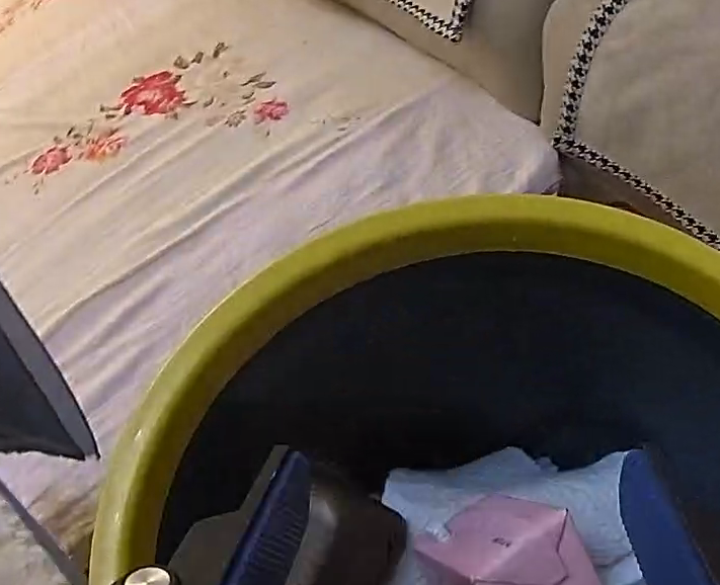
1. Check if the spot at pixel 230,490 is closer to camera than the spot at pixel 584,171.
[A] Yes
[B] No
A
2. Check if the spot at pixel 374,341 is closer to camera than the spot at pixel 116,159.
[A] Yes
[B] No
A
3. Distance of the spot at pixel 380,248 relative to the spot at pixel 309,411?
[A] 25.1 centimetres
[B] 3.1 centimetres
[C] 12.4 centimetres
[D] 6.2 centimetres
D
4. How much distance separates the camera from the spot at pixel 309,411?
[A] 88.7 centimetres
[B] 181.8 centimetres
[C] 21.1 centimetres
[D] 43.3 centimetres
C
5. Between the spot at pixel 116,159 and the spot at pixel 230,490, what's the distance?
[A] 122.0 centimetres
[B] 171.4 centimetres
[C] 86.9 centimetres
C
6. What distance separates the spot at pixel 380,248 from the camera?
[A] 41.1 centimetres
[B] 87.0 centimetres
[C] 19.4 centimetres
C
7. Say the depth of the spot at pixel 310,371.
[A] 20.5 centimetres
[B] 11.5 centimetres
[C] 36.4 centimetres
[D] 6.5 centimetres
A
